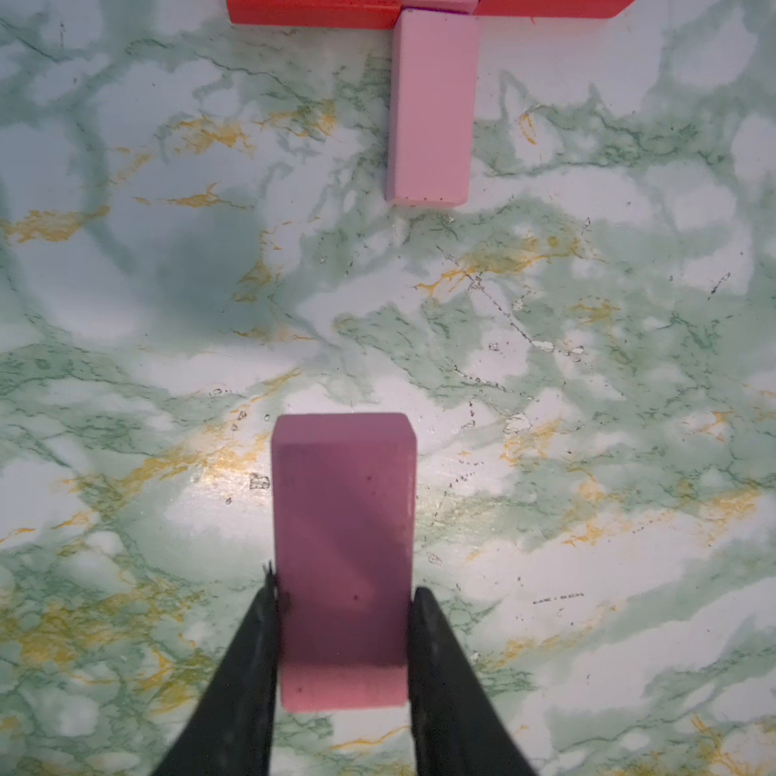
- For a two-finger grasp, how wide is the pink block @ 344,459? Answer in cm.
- Approx. 2.6 cm
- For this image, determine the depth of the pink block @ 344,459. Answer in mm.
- Approx. 80 mm
